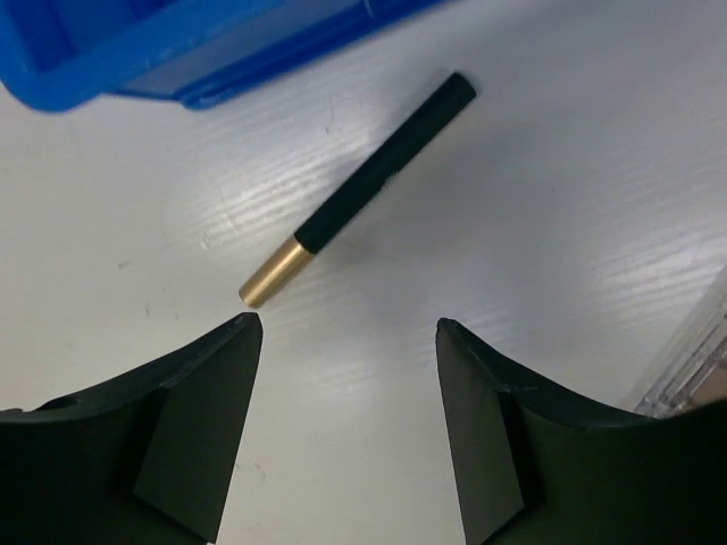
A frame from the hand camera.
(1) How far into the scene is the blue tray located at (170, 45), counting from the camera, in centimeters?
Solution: Approximately 11.1 centimeters.
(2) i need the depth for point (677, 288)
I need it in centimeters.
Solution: Estimated at 18.8 centimeters.
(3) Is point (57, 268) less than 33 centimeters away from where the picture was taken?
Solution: Yes.
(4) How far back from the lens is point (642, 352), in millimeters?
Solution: Around 198 millimeters.
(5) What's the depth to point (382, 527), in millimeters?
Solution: I'd say 246 millimeters.
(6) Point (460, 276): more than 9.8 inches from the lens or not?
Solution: No.
